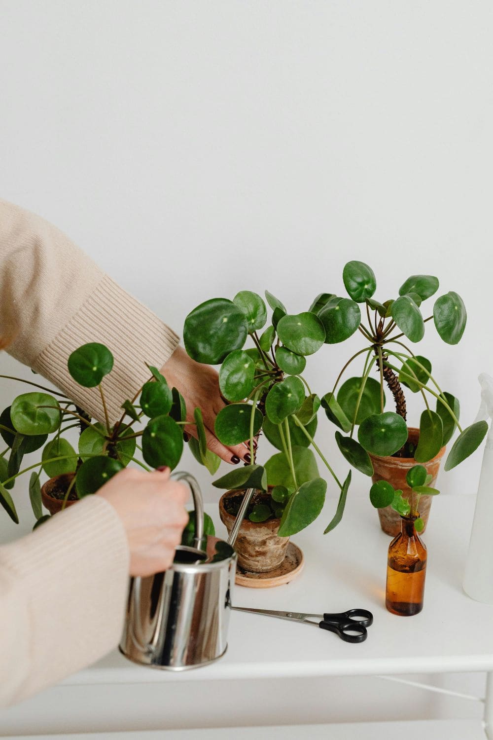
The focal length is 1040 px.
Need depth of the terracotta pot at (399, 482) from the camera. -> 121.7 centimeters.
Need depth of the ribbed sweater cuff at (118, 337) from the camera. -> 114.9 centimeters.
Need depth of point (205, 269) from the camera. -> 136.5 centimeters.
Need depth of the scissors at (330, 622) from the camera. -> 106.4 centimeters.
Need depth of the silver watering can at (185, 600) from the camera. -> 92.9 centimeters.
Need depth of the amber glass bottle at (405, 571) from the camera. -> 108.5 centimeters.
